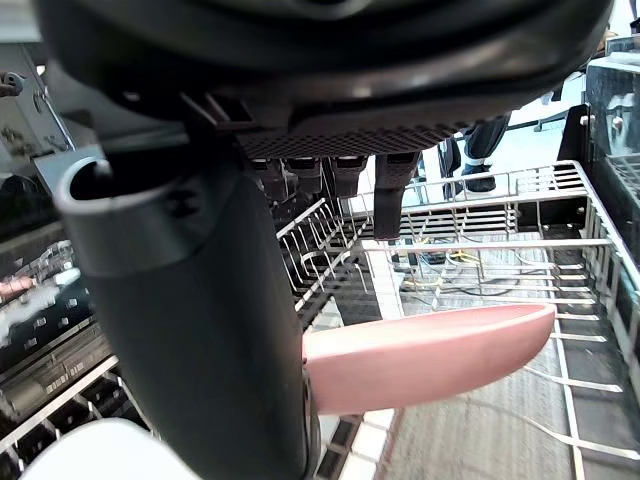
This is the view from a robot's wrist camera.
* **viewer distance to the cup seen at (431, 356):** 10 centimeters
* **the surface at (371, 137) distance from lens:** 7 centimeters
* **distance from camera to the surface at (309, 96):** 5 centimeters
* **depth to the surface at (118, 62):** 5 centimeters
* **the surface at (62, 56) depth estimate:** 5 centimeters
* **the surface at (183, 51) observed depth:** 5 centimeters
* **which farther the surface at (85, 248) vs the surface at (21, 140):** The surface at (21, 140)
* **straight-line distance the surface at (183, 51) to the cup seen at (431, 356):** 11 centimeters
